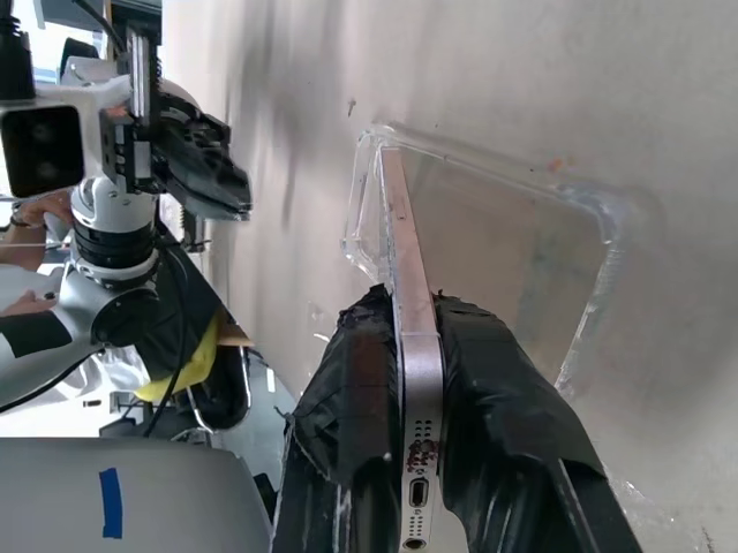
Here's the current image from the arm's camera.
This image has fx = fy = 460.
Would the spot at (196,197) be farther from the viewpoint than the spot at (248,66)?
no

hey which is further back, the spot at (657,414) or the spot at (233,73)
Of the spot at (657,414) and the spot at (233,73), the more remote from the camera is the spot at (233,73).

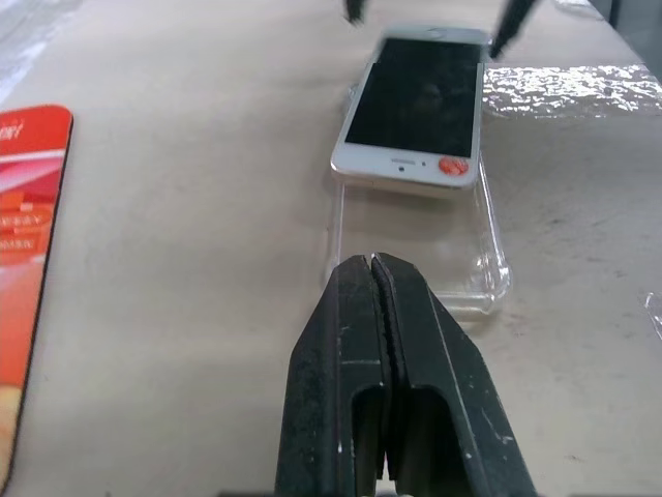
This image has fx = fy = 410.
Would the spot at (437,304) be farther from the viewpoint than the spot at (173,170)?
no

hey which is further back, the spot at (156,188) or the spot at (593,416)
Of the spot at (156,188) and the spot at (593,416), the more remote from the camera is the spot at (156,188).

